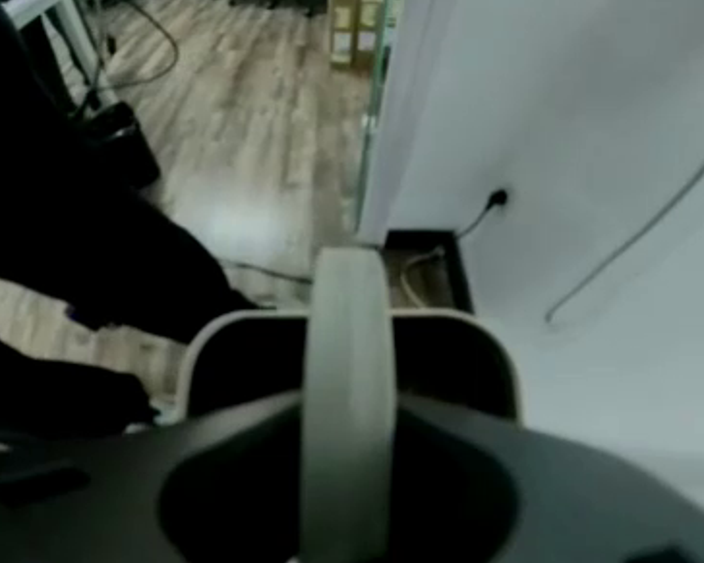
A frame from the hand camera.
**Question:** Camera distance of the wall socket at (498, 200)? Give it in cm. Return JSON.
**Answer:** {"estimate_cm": 56.7}

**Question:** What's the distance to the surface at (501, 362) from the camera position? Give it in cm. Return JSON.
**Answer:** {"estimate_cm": 17.9}

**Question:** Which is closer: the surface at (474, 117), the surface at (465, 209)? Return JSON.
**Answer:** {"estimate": "surface at (474, 117)"}

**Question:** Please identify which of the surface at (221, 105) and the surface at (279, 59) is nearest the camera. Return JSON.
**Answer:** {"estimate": "surface at (221, 105)"}

